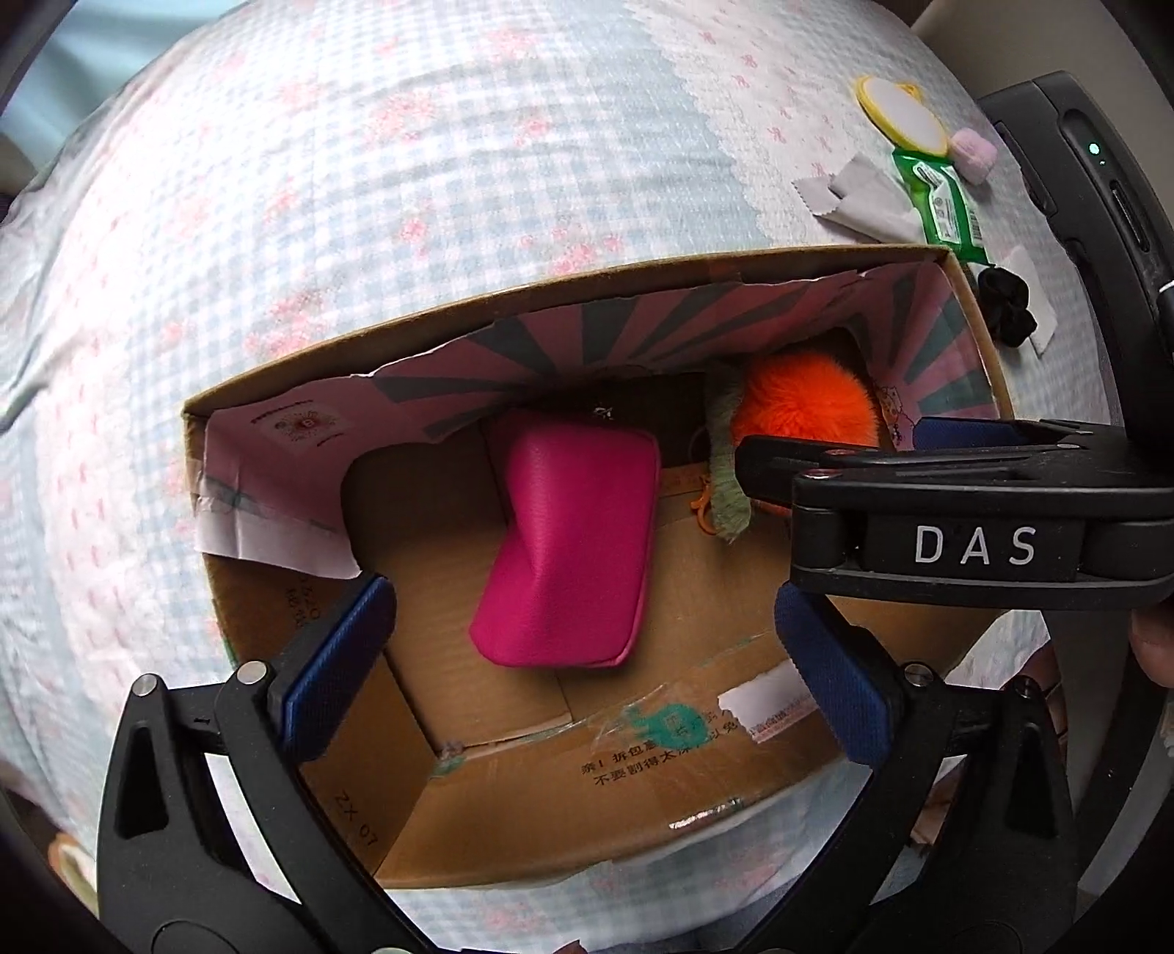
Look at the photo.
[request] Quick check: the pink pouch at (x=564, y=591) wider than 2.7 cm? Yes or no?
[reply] yes
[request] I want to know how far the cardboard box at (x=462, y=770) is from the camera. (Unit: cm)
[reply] 16.1 cm
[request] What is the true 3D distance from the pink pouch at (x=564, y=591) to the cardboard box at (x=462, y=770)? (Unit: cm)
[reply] 10.5 cm
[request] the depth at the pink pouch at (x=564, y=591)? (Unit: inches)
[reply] 6.2 in
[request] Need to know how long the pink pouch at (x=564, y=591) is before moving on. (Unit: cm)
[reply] 9.4 cm
